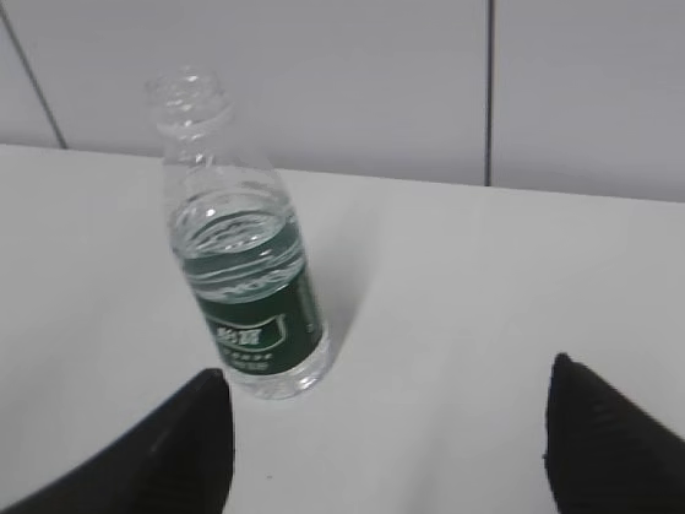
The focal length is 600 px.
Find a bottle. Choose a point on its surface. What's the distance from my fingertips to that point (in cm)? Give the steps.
Where the fingertips would meet: at (389, 398), depth: about 12.1 cm
Bottle: at (244, 263), depth: about 26.7 cm
Ahead = object depth - fingertip depth = 26.7 - 12.1 = 14.6 cm
Right of the fingertips: about -6.6 cm
Down from the fingertips: about -2.9 cm
Total distance = sqrt(ahead^2 + right^2 + down^2) = sqrt(14.6^2 + (-6.6)^2 + (-2.9)^2) = 16.3 cm
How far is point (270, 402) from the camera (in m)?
0.331
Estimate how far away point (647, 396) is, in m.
0.318
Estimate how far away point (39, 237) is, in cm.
46.7
